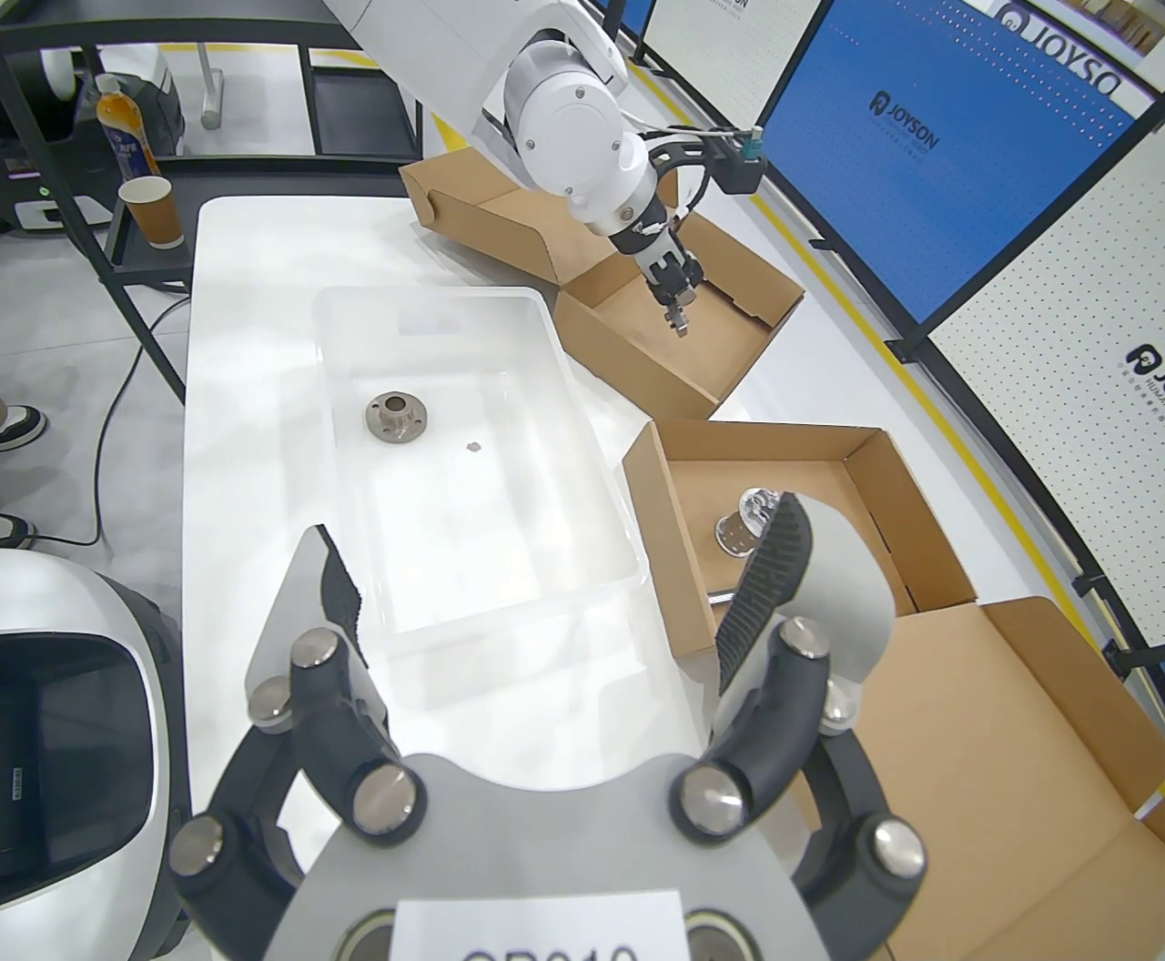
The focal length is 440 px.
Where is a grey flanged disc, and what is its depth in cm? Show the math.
Position in the image: (398, 419)
Edges: (366, 417), (427, 417)
Size in pixels = 427 - 366 = 61 px
Real size: about 5.2 cm
Distance = focal length * real size / size in pixels = 440 * 5.2 / 61 = 37.5 cm
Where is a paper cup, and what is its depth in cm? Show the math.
Position in the image: (147, 198)
Edges: (141, 176), (159, 249)
Size in pixels = sqrt((159 - 141)^2 + (249 - 176)^2) = 75 px
Real size: about 11.8 cm
Distance = focal length * real size / size in pixels = 440 * 11.8 / 75 = 69.2 cm
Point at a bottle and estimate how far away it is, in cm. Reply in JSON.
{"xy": [131, 141], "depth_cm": 66.3}
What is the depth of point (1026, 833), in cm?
25.4
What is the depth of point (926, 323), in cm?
157.3
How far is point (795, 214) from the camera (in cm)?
179.4
